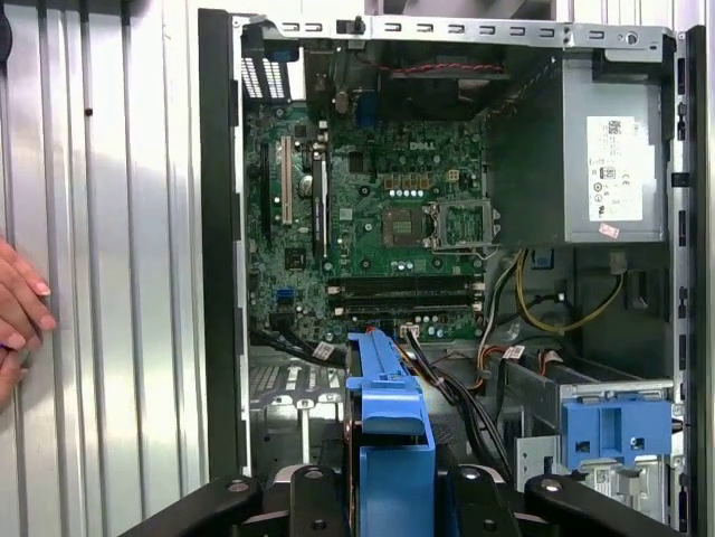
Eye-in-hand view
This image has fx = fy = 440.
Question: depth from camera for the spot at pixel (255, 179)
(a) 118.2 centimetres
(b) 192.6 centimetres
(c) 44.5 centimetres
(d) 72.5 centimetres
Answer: (c)

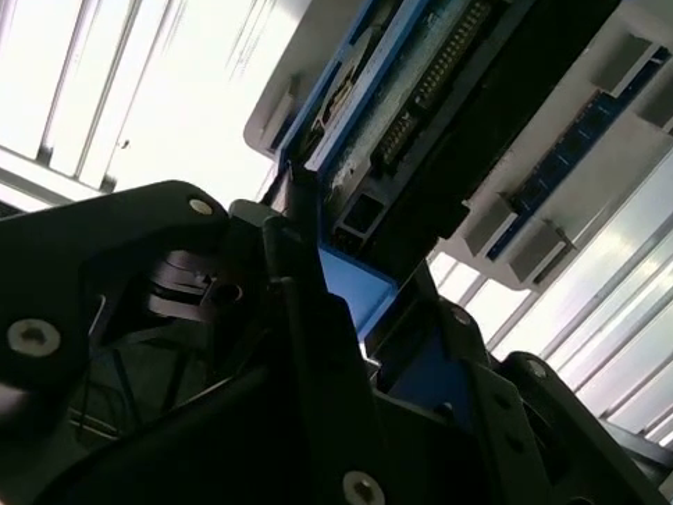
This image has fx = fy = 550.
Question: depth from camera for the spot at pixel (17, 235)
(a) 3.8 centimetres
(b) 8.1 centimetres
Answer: (b)

